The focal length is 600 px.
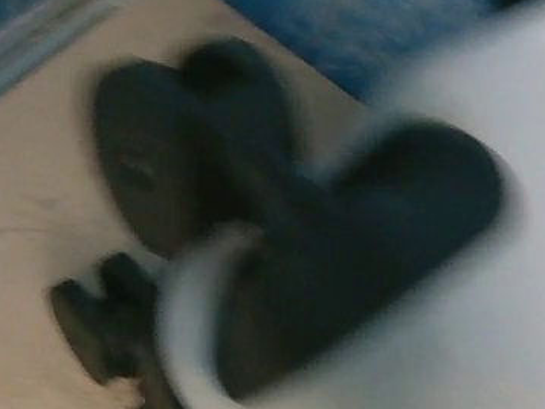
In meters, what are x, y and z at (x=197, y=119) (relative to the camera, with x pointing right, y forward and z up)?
(-0.018, 0.148, 0.020)

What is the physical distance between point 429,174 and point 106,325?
18.0 centimetres

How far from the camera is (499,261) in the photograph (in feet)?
0.489

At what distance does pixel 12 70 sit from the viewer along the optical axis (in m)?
0.407

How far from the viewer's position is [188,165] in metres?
0.152

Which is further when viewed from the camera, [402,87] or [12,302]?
[12,302]

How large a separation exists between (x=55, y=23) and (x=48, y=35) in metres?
0.020

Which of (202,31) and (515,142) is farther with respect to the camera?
(202,31)

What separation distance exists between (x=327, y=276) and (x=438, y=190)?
3.8 cm

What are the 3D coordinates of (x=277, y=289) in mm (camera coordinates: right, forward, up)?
(1, 137, -20)

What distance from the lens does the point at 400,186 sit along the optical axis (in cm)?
14.9

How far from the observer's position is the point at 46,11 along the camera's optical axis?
465 millimetres

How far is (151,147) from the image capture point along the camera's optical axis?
159 mm

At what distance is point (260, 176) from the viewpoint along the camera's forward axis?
14.3 cm

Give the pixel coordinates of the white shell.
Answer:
(452, 400)

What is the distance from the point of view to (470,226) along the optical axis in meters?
0.146

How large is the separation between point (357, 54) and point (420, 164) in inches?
13.58

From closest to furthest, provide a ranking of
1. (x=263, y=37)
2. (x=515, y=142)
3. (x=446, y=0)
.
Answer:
1. (x=515, y=142)
2. (x=446, y=0)
3. (x=263, y=37)
